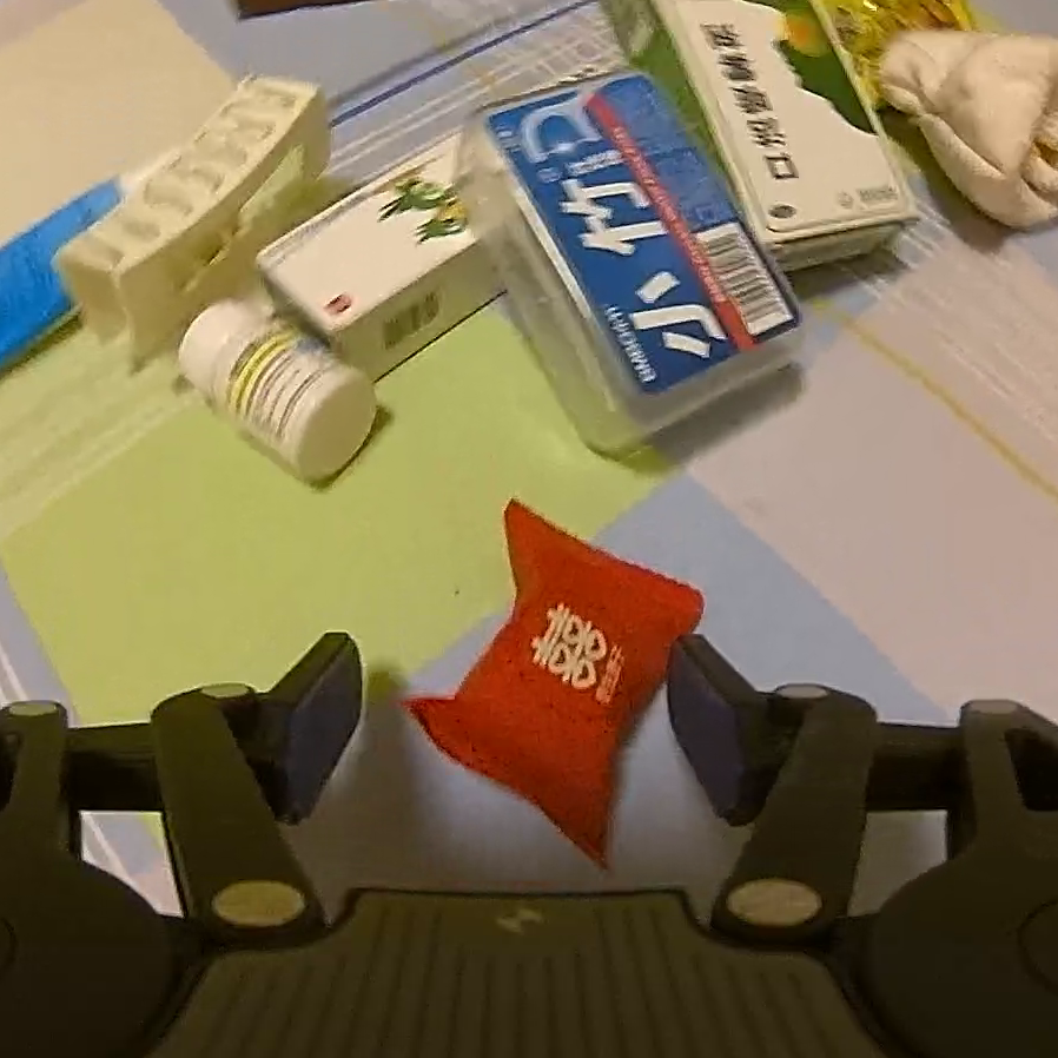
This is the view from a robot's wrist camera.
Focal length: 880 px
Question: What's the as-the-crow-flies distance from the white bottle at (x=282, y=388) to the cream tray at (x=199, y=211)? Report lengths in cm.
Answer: 5.4 cm.

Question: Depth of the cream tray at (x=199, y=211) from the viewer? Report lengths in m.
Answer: 0.208 m.

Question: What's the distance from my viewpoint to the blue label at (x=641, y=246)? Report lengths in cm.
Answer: 19.3 cm.

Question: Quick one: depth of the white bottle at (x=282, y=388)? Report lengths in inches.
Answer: 7.8 in.

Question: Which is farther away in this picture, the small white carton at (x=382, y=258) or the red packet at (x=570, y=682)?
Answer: The small white carton.

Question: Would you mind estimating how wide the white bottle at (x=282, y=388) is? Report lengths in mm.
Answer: 29 mm.

